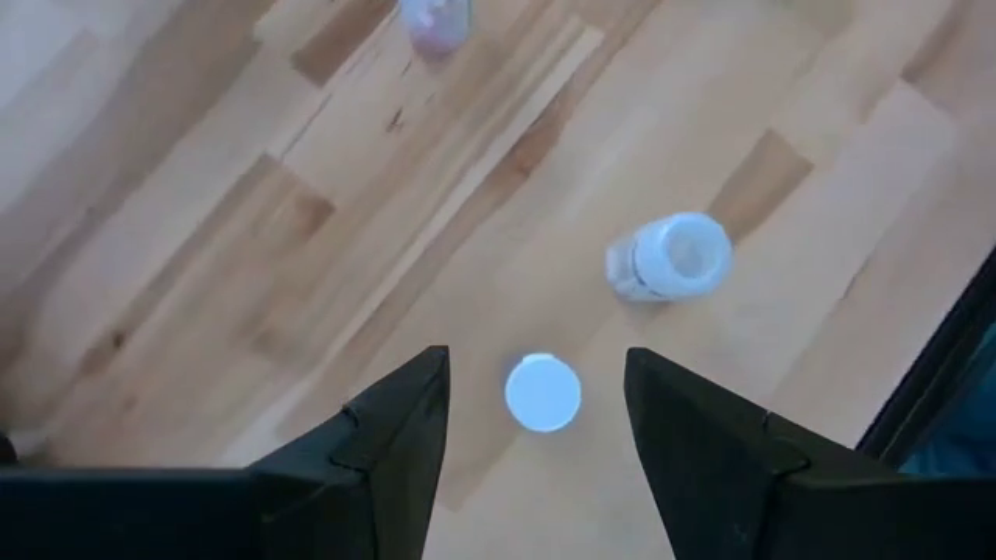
To grasp the white-capped bottle, the gripper must open about 3 cm.
Taking depth into account, the plank table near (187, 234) and the white-capped bottle near (543, 392) are 18 cm apart.
